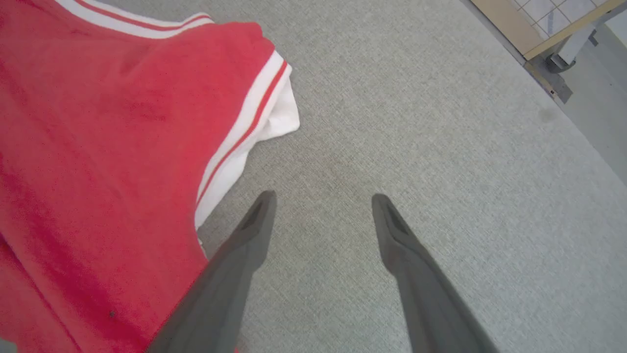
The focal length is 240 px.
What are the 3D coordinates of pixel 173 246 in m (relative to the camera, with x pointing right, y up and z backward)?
(-0.085, -0.043, -0.143)

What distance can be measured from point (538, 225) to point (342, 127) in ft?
0.56

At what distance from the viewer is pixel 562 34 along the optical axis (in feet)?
1.70

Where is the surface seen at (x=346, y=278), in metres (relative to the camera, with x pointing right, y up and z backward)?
(0.021, -0.070, -0.162)

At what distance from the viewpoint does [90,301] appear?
0.14m

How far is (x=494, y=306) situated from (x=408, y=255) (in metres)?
0.16

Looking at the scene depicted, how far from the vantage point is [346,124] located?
17.2 cm

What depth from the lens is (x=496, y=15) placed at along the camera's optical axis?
1.952ft

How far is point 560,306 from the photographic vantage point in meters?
0.18

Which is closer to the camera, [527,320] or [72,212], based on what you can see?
[72,212]

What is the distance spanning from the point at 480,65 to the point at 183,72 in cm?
22.4

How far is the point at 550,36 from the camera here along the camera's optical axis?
1.764ft

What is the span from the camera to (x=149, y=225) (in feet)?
0.47

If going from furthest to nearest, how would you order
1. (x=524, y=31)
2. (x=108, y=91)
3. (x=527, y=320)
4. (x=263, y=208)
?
(x=524, y=31) > (x=527, y=320) > (x=108, y=91) > (x=263, y=208)

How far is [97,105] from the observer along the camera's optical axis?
13.8 centimetres

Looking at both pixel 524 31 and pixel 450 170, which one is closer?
pixel 450 170

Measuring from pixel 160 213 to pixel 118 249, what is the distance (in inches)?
1.28

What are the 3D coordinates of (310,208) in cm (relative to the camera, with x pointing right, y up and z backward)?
(-0.2, -2.3, -16.4)

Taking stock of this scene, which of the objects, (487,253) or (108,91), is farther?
(487,253)

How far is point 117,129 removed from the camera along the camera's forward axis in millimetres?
141

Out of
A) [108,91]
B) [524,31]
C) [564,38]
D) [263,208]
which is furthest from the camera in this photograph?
[524,31]

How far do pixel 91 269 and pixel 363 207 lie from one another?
0.566 feet

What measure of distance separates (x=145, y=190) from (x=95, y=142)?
41mm
